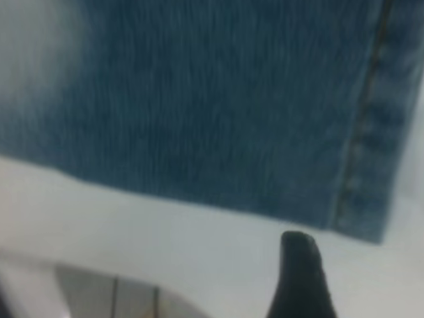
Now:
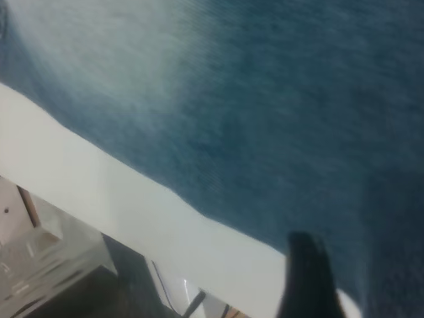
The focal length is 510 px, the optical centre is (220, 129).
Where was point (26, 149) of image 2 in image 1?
out of view
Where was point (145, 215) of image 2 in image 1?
[40, 200]
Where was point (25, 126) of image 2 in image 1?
out of view
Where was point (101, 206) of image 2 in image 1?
out of view
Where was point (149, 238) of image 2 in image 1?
[45, 222]
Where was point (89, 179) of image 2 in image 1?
out of view
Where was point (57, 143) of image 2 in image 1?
out of view
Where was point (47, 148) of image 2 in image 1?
out of view
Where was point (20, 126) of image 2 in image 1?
out of view
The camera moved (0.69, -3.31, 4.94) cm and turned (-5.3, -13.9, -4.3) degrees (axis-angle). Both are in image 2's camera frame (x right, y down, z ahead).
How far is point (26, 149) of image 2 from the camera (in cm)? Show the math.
Match in image 1: out of view, so can't triangulate
Estimated depth ≈ 30.7 cm
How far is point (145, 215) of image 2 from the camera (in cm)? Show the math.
Match in image 1: (40, 200)
Lens distortion: small
With the camera's turn undone = (40, 200) rotated by (5.3, 13.9, 4.3) degrees = (169, 141)
Shift in y = 141 − 215 = -74 px
Pixels from centre = 141 − 129 = 12 px
Depth = (focal length × move down − pixels from centre × move ahead) / shift = (510 × (-3.31) − 12 × 4.94) / (-74) = (-1688.1 − 59.28) / (-74) = -1747.38 / (-74) = 23.6 cm
